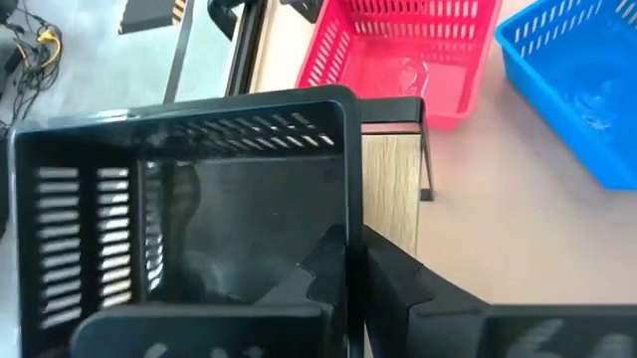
Q: How far away from the viewer does the spot at pixel <249, 290> sit?
(A) 240mm (B) 156mm
A: B
Q: What's the additional depth of the spot at pixel <153, 53> compared with the spot at pixel <515, 70>?
(A) 946mm (B) 1508mm
A: B
Q: Say the depth of the spot at pixel <365, 85>.
(A) 1452mm (B) 691mm (C) 329mm
A: C
